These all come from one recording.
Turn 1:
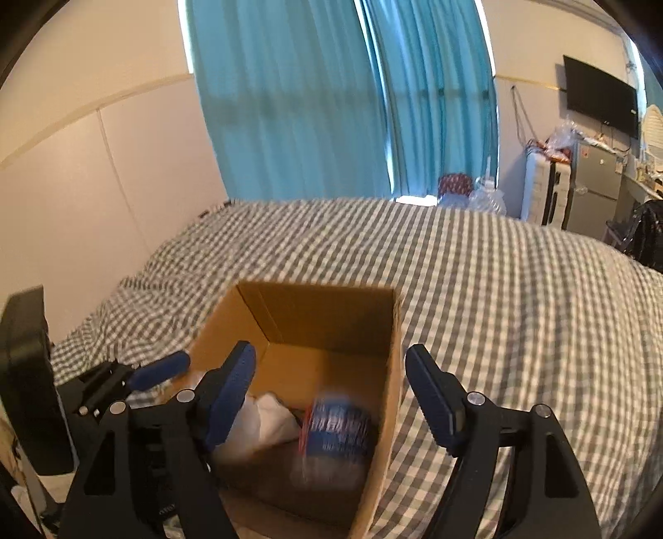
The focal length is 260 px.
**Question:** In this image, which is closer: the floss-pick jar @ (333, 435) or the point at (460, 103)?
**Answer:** the floss-pick jar @ (333, 435)

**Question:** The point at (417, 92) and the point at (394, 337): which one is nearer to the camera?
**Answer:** the point at (394, 337)

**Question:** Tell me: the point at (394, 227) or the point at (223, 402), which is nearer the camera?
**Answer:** the point at (223, 402)

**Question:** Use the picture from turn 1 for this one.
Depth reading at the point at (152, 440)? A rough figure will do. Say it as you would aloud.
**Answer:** six centimetres

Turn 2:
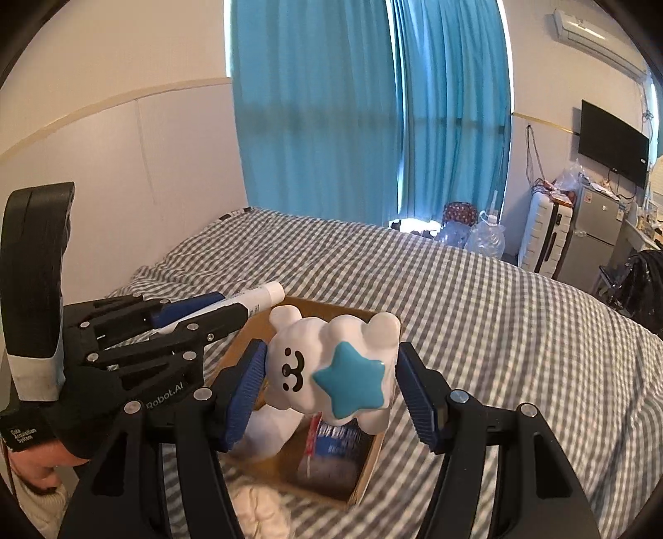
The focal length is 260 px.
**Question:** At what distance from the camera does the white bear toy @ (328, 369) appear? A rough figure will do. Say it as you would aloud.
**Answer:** nine centimetres

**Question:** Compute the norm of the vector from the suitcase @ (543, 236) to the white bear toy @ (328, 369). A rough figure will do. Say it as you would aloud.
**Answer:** one hundred seventy-four centimetres

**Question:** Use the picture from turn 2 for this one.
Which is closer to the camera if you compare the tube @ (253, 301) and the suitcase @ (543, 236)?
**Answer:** the tube

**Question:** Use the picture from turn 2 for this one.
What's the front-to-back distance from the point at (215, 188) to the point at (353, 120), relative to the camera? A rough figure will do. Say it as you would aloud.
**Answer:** fifty-five centimetres

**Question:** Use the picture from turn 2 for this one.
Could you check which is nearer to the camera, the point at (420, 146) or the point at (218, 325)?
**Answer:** the point at (218, 325)

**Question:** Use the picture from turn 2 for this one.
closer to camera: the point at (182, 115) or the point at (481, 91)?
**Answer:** the point at (182, 115)

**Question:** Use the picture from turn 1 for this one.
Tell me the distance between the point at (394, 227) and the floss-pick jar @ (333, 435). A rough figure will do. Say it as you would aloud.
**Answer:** thirty-six centimetres

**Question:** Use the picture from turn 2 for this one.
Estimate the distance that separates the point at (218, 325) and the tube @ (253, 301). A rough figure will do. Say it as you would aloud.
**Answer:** four centimetres

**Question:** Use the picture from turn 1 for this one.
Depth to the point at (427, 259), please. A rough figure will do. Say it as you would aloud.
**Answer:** thirty-seven centimetres

